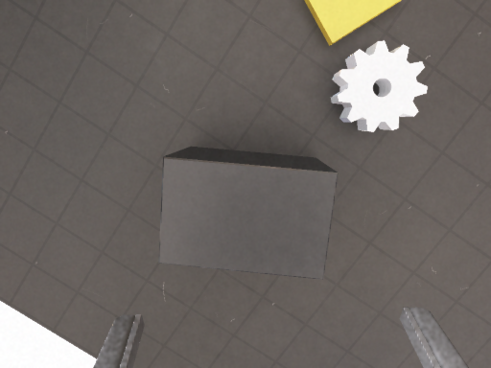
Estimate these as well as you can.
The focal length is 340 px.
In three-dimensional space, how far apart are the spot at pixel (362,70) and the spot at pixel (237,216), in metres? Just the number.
0.118
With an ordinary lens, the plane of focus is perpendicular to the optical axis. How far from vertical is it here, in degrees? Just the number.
79
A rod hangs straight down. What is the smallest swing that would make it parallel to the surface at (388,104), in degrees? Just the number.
90
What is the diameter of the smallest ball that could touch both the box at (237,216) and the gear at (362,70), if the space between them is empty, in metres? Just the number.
0.030
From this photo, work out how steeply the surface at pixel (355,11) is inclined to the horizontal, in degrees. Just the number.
0
